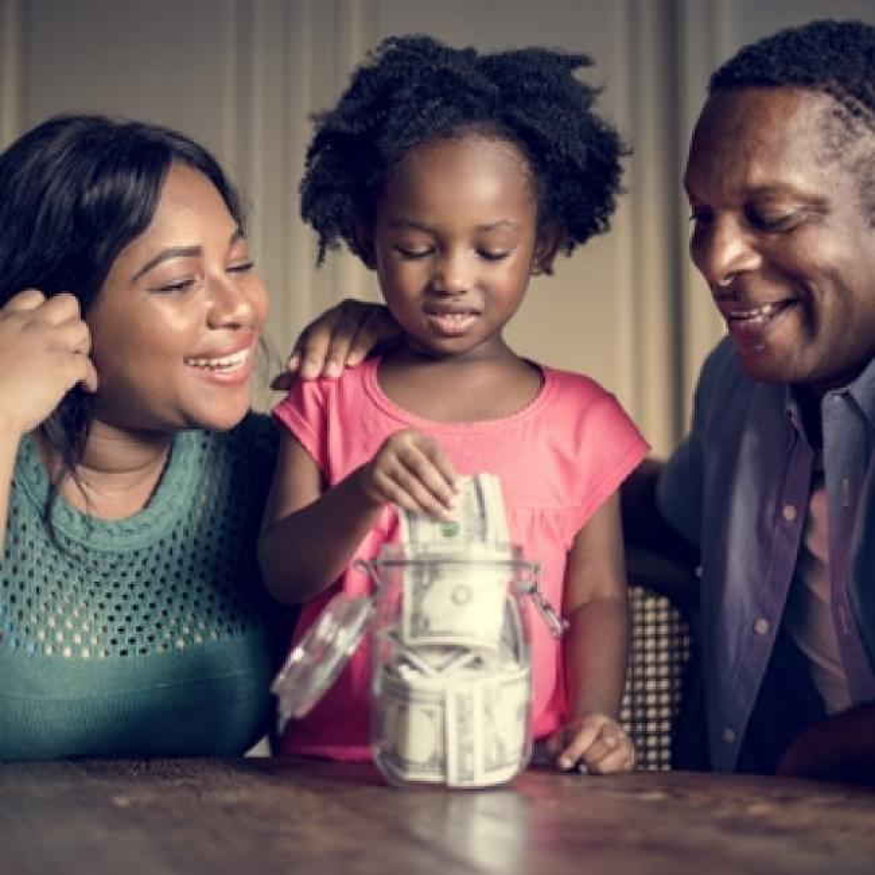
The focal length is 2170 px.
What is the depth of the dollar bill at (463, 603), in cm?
127.9
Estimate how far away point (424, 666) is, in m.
1.283
